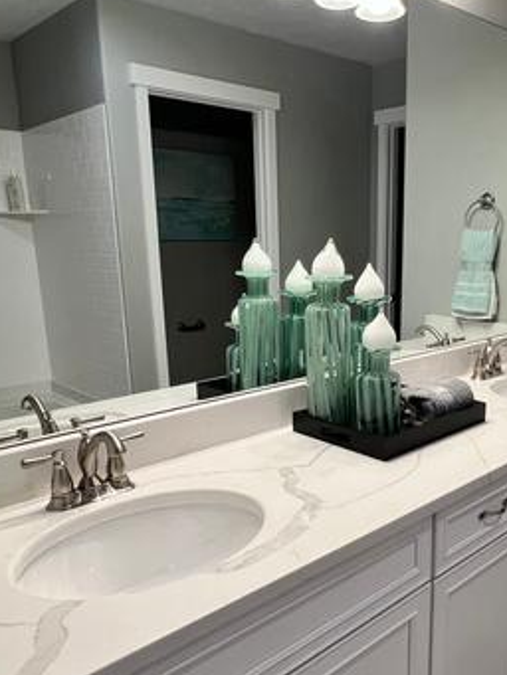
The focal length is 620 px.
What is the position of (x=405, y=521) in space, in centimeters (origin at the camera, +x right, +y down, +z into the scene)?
(26, 31, 98)

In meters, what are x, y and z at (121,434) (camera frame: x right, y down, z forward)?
(-0.25, 0.20, 1.26)

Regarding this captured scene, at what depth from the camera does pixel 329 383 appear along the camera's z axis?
4.57 feet

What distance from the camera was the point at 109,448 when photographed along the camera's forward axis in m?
1.19

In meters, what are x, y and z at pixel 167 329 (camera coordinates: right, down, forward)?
(-0.17, -0.01, 1.37)

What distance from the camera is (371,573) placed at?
0.97 m

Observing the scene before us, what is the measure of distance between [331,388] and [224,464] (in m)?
0.30

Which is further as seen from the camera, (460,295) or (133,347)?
(460,295)

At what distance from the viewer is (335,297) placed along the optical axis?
144 cm

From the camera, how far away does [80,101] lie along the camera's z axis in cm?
122

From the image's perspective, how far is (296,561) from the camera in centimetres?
85

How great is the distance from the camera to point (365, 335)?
4.38 ft

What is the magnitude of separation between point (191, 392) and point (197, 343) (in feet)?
0.36

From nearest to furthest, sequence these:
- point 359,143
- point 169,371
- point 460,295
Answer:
point 169,371 → point 359,143 → point 460,295

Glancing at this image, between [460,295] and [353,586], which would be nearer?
[353,586]

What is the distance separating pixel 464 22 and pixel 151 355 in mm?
1375

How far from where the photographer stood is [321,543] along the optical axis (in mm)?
898

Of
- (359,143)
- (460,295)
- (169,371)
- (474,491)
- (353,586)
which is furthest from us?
(460,295)

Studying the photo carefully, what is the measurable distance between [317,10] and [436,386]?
0.95 m

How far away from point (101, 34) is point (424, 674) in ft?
4.43

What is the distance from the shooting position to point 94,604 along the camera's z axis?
31.6 inches

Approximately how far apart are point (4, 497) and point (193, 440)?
37 centimetres
